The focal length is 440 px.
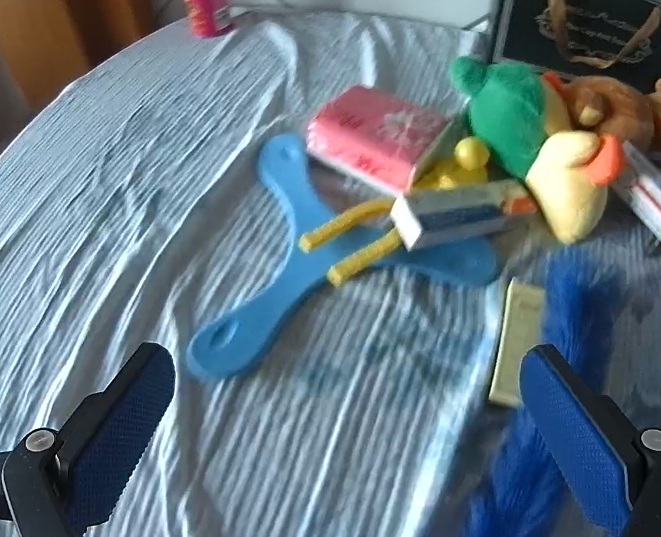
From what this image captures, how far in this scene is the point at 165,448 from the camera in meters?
0.292

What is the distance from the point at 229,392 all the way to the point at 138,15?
0.689 metres

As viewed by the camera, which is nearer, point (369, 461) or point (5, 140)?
point (369, 461)

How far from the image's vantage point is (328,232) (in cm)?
36.1

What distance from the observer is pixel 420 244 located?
1.113ft

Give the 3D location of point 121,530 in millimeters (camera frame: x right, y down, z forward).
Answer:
(-156, 201, 257)

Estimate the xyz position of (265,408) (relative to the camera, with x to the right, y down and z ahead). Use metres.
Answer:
(-0.048, 0.104, 0.309)

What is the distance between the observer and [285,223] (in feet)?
1.298

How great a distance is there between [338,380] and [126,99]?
0.469 metres

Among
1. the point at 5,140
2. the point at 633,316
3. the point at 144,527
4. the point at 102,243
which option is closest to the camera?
the point at 144,527

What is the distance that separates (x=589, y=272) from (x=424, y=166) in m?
0.184

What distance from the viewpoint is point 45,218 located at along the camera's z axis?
417 mm

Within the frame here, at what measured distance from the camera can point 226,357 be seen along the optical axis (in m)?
0.321

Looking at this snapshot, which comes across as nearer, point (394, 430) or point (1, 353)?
point (394, 430)

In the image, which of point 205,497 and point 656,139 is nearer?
point 205,497

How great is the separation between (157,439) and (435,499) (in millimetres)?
205

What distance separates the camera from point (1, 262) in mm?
388

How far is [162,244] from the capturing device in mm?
389

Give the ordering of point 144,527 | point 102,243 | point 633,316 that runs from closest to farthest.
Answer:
1. point 144,527
2. point 633,316
3. point 102,243

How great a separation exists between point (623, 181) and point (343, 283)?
282 mm

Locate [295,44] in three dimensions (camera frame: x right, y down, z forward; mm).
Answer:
(-52, -314, 557)

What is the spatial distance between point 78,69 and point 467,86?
2.447ft

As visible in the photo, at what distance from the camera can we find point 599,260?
14.02 inches
